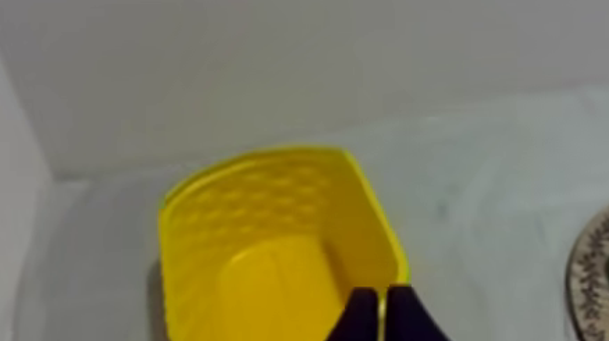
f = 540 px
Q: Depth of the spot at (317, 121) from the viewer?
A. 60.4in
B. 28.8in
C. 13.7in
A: B
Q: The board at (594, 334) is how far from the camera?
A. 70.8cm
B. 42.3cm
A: B
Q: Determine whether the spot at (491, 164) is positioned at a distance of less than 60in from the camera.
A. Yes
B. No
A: A
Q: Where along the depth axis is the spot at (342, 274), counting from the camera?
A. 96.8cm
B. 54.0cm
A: B
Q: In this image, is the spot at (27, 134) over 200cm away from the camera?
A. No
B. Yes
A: A
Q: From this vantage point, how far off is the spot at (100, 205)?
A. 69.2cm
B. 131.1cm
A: A
